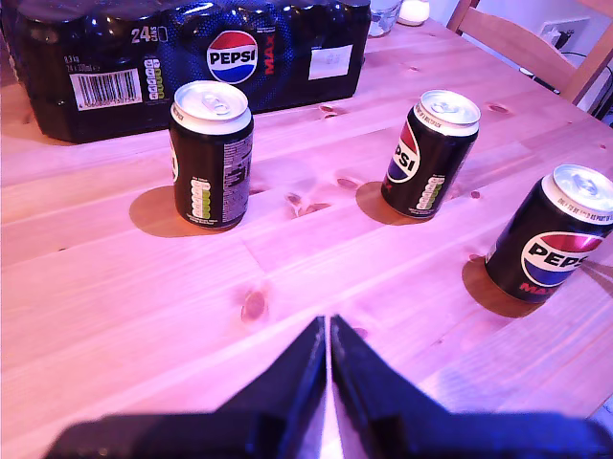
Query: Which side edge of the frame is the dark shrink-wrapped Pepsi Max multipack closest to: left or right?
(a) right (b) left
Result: (b) left
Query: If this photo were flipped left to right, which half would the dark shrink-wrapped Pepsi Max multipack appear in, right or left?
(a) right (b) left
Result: (a) right
